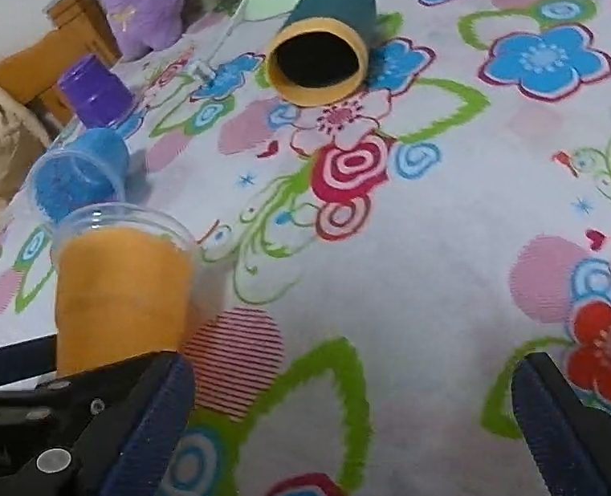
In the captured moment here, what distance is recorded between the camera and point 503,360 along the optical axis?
0.510ft

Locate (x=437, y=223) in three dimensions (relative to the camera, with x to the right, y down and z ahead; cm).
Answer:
(5.7, -1.0, 20.9)

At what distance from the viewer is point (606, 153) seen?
0.610 feet

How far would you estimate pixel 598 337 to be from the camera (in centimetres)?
14.3

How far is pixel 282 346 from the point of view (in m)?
0.206

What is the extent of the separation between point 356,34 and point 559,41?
12.7 centimetres

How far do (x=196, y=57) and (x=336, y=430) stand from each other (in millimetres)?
482

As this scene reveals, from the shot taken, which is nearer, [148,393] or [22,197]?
[148,393]

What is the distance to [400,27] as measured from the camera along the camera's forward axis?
13.68 inches

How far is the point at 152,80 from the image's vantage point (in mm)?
555

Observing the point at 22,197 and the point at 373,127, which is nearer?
the point at 373,127

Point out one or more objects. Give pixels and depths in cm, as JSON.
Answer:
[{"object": "orange cup", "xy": [120, 290], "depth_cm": 19.5}, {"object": "tablecloth", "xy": [517, 178], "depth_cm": 20.2}]

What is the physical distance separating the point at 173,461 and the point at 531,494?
142mm

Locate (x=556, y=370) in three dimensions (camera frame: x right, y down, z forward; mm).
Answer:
(55, 28, 97)

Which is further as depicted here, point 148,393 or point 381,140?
point 381,140

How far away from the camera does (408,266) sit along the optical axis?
7.92 inches

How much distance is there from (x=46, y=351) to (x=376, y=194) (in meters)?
0.186

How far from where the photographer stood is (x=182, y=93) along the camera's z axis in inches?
18.25
